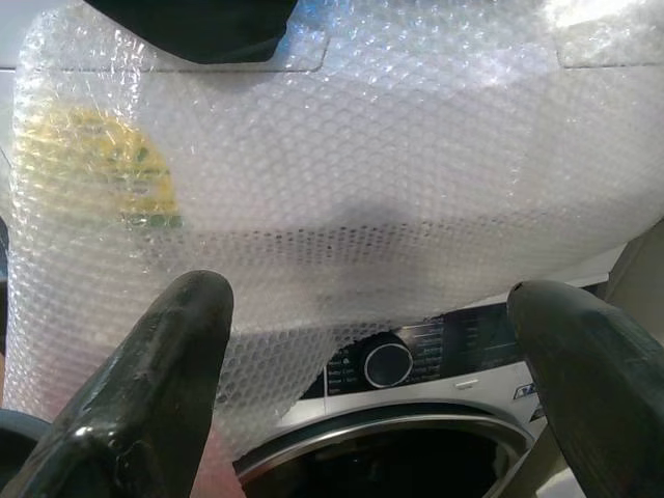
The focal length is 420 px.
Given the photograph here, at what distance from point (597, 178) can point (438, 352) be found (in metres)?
0.214

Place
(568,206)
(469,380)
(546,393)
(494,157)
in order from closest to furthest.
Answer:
(546,393) → (494,157) → (568,206) → (469,380)

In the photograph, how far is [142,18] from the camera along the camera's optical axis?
0.529 feet

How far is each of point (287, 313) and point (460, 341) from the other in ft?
0.644

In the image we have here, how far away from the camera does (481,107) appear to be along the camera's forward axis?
23.3 centimetres

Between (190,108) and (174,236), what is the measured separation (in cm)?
7.8

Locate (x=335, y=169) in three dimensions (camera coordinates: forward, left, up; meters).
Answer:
(0.239, 0.001, 0.048)

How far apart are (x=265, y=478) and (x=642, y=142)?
0.452 m

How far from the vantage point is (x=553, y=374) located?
8.0cm

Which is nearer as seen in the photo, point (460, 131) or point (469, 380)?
point (460, 131)

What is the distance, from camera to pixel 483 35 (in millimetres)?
222

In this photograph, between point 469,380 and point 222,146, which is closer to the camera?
point 222,146

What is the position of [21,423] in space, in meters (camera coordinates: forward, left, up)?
(0.196, 0.151, -0.081)

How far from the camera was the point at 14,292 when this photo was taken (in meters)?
0.233

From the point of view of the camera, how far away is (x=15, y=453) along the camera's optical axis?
7.87 inches

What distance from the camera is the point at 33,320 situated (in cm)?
24.0

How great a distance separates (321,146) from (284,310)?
136mm

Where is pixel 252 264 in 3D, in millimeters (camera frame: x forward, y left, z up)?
(277, 57, -8)

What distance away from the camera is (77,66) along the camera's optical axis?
0.187m

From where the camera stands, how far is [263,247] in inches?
10.59

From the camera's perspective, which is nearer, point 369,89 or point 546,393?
point 546,393

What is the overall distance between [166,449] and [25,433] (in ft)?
0.611

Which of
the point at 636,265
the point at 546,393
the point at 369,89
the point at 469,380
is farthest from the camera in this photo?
the point at 636,265
